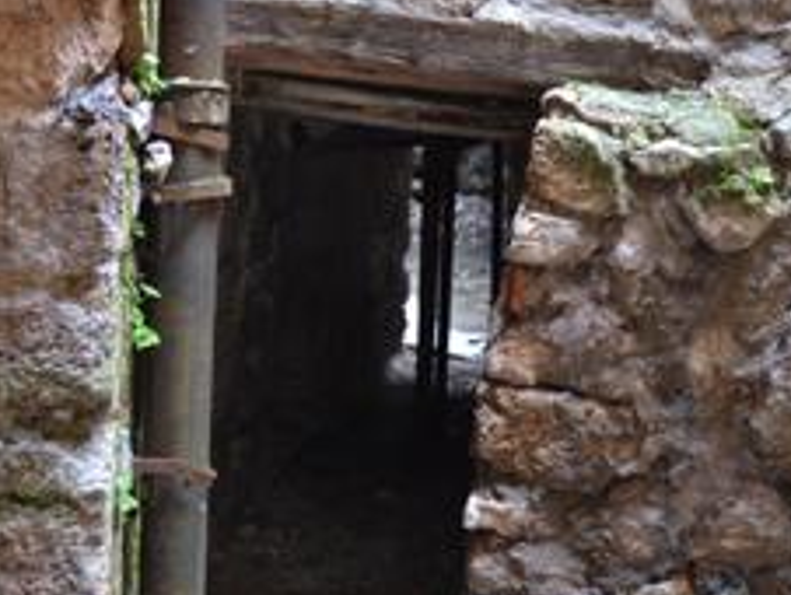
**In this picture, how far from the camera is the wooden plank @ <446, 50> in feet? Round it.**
15 ft.

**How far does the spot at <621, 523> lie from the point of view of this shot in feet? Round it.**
14 ft.

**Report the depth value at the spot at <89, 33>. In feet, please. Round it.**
10 ft.

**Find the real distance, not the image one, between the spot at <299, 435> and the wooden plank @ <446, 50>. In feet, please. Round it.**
8 ft.

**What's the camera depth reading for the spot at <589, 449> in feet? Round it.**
14 ft.

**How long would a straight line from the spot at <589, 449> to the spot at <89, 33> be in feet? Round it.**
6 ft.

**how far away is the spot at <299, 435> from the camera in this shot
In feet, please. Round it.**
22 ft.

